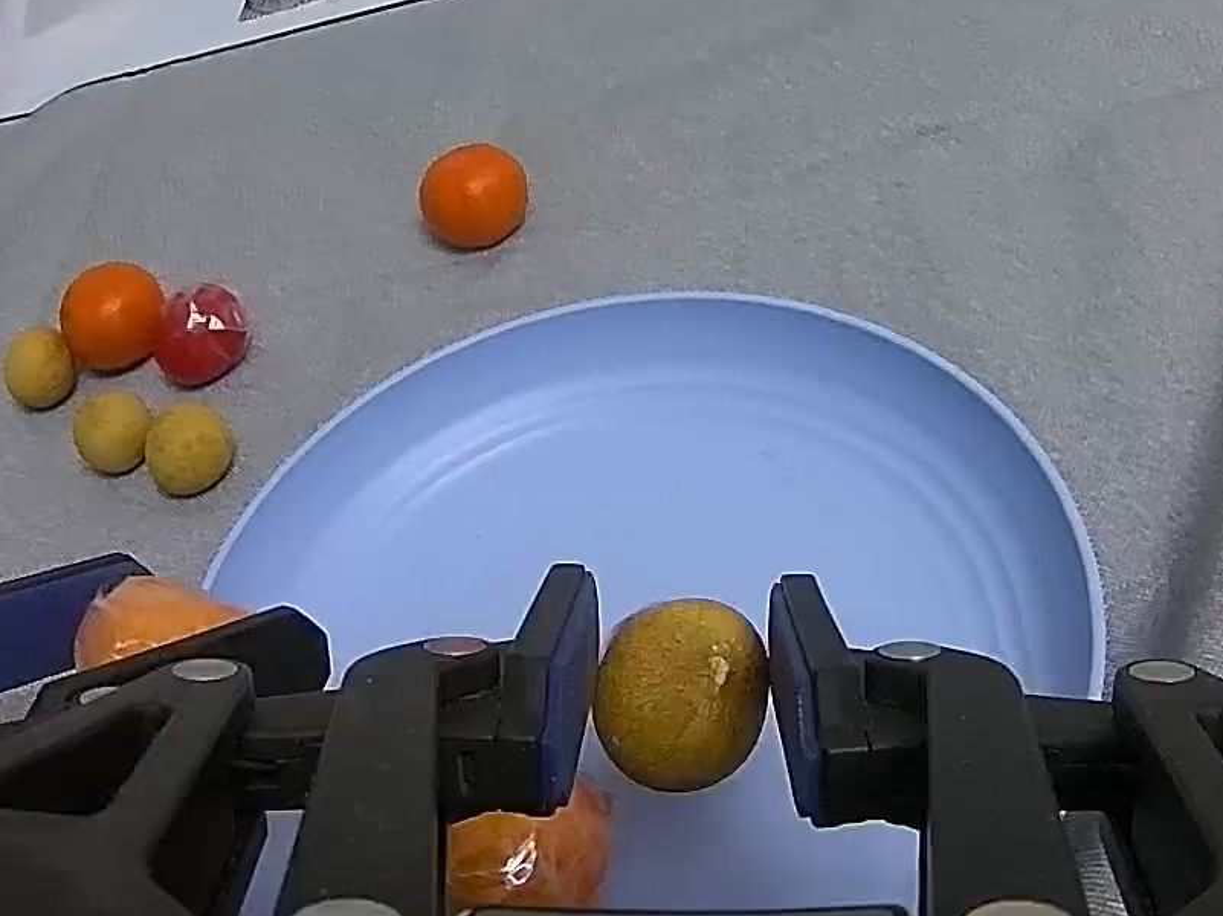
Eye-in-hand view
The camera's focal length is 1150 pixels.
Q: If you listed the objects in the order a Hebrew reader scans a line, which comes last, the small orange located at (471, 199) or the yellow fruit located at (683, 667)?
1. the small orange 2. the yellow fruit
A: 1. the small orange
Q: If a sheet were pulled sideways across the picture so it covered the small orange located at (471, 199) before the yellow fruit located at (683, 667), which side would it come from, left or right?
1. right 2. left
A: 2. left
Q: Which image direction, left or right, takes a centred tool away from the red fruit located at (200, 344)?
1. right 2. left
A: 1. right
